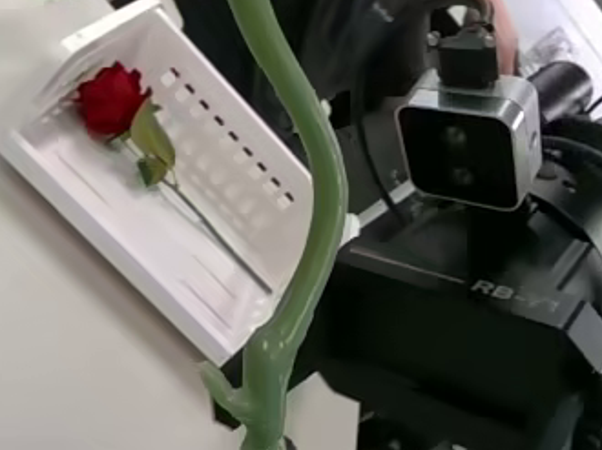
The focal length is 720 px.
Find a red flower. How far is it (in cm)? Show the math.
Position in the image: (108, 104)
Edge pixels: (83, 119), (141, 85)
Size in pixels = √((141 − 83)² + (119 − 85)²) = 67 px
True size ≈ 6.8 cm
Distance from the camera = focal length × true size ÷ size in pixels = 720 × 6.8 ÷ 67 = 73.1 cm
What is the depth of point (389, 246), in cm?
27.5
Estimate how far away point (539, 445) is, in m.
0.21
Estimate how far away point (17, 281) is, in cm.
55.7
